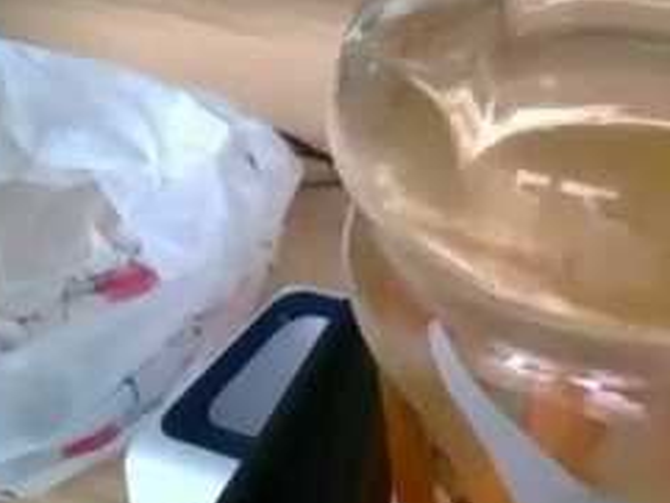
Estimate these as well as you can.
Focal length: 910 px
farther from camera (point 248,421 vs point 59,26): Point 59,26.
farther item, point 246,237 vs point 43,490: Point 246,237.
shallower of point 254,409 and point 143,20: Point 254,409.
